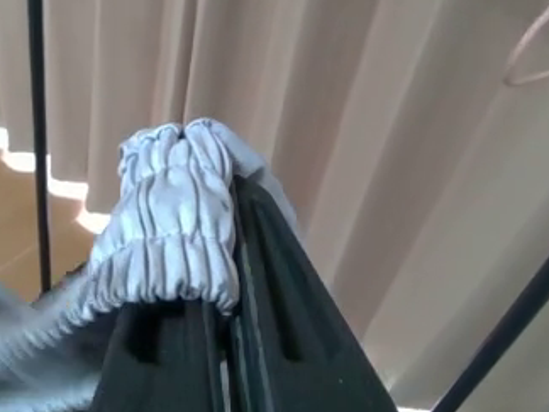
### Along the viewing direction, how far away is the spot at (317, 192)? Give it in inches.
39.1 inches

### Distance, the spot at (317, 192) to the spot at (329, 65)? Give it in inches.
9.4 inches

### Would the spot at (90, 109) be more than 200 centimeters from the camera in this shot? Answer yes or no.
no

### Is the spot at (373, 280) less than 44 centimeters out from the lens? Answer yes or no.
no

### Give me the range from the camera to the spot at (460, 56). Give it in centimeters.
77.2 centimeters

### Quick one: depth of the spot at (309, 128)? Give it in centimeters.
91.3 centimeters

